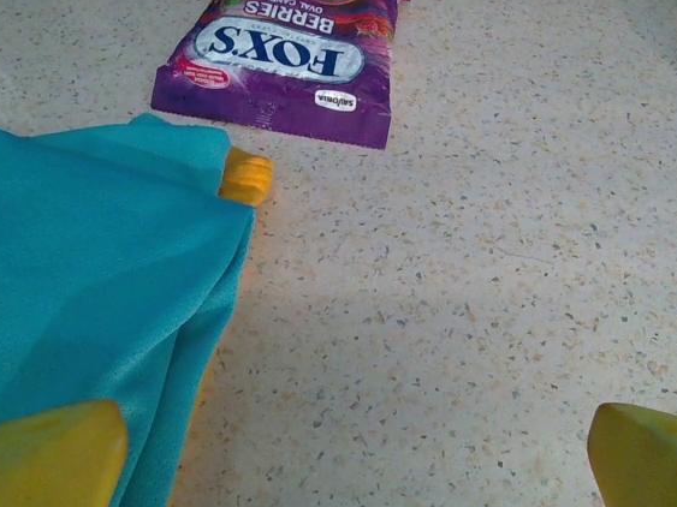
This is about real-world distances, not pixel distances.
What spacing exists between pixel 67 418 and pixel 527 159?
9.89 inches

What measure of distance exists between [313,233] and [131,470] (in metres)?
0.13

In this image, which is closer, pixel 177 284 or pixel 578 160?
pixel 177 284

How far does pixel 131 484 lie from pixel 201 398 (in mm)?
64

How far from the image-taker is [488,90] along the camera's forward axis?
295 mm

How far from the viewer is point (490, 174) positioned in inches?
9.99

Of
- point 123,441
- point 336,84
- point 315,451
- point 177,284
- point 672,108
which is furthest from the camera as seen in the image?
point 672,108

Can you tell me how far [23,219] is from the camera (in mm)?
145

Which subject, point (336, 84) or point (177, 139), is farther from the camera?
point (336, 84)

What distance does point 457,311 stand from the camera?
207mm

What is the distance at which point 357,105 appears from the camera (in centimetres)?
26.0

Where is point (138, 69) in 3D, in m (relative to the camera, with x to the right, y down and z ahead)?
(-0.124, -0.115, 0.292)

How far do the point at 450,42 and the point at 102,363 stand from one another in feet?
0.98

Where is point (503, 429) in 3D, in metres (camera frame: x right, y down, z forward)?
(0.064, 0.068, 0.179)

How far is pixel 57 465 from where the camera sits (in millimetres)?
75

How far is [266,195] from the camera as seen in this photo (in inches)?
8.73

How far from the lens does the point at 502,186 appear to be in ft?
0.82

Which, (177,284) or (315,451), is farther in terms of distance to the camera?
(315,451)

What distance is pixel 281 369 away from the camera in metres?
0.19

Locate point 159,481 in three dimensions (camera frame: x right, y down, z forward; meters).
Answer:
(-0.047, 0.060, 0.122)

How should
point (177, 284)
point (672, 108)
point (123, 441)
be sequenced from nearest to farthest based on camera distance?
point (123, 441) → point (177, 284) → point (672, 108)

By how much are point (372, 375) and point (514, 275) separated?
0.09 m

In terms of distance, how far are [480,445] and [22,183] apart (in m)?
0.18
